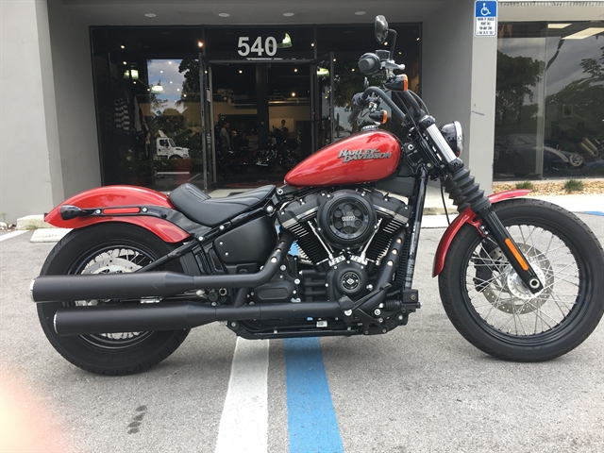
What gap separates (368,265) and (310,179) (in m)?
0.62

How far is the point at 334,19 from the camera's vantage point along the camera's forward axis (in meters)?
11.1

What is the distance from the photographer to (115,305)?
2.63 metres

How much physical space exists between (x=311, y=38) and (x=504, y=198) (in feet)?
32.9

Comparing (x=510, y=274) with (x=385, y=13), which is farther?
(x=385, y=13)

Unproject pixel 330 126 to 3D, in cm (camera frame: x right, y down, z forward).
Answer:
(74, -257, 1167)

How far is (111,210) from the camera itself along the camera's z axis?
8.80 ft

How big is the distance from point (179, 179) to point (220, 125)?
225cm

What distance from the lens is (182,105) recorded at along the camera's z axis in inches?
483

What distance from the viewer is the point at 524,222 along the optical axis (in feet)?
9.32

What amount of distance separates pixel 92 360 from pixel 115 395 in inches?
11.3

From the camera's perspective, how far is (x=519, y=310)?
296cm

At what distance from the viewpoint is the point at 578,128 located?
1227cm

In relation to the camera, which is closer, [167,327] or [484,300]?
[167,327]

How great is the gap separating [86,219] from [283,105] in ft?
43.6

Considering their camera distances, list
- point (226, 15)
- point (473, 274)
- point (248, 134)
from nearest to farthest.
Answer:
1. point (473, 274)
2. point (226, 15)
3. point (248, 134)

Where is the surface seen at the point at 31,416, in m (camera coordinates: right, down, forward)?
(-1.44, 1.01, 2.41)

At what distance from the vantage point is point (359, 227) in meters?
2.60

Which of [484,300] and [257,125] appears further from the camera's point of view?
[257,125]

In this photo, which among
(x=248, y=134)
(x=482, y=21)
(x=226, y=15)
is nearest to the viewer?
(x=482, y=21)

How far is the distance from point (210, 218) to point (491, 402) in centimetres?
187

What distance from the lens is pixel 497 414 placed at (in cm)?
232

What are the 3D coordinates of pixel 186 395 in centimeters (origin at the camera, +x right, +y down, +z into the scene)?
(-66, 97, 258)
